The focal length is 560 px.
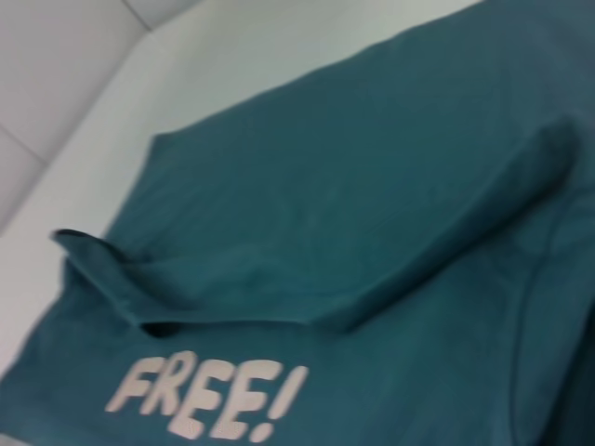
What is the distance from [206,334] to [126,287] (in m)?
0.132

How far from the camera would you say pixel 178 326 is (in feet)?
1.441

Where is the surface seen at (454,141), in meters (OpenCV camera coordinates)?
(0.104, -0.058, 0.389)

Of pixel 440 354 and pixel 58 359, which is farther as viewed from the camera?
pixel 58 359

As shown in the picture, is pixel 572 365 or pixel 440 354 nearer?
pixel 572 365

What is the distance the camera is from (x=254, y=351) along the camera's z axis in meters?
0.372

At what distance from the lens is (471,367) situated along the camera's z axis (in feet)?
0.887

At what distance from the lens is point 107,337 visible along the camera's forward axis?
1.603 ft

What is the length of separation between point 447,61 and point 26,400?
1.480 feet

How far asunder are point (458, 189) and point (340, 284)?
0.097 metres

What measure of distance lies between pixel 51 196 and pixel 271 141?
452mm

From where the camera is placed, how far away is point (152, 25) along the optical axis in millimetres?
1123

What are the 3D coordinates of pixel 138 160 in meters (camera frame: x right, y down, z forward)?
(-0.210, -0.084, 0.727)

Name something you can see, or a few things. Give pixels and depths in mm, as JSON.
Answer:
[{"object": "shirt", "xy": [353, 205], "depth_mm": 410}, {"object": "full lettering", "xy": [209, 400], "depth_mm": 366}]

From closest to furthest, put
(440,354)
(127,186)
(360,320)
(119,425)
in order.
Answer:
(440,354) < (360,320) < (119,425) < (127,186)

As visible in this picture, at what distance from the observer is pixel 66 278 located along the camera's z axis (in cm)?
58.8

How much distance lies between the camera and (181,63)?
34.91 inches

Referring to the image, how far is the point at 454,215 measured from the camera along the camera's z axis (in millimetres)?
344
